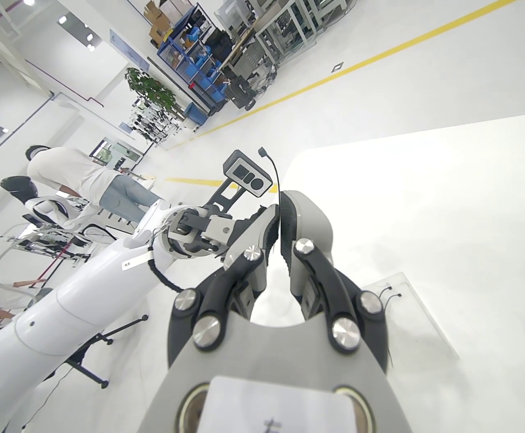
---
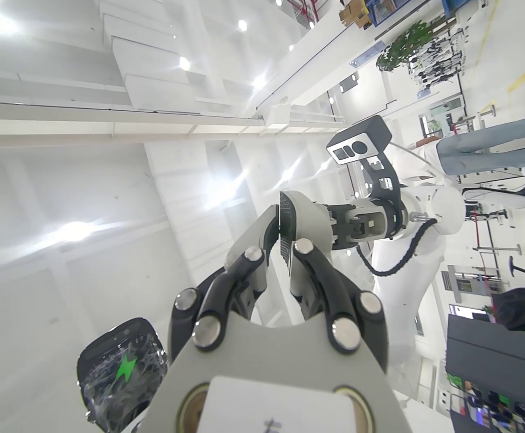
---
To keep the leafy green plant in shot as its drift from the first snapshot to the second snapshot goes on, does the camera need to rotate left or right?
right
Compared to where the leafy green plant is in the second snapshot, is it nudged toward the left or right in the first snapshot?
left
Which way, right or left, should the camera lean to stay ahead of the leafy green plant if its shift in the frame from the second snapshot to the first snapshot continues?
left
